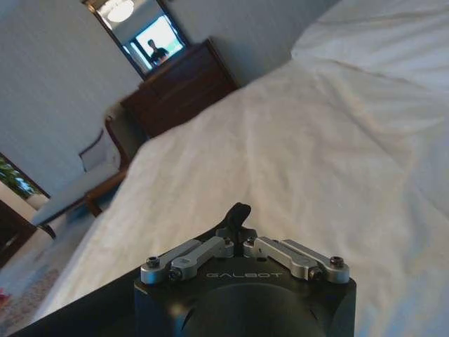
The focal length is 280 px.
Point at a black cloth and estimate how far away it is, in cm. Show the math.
Location: (161, 53)
Endpoints: (150, 61), (165, 49)
Size in pixels = √((165 - 150)² + (61 - 49)²) = 19 px
Actual size ≈ 22.0 cm
Depth = focal length · actual size / size in pixels = 280 · 22.0 / 19 = 324.2 cm
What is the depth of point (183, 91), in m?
2.898
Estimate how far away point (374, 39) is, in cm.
69.5
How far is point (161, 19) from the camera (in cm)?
298.4
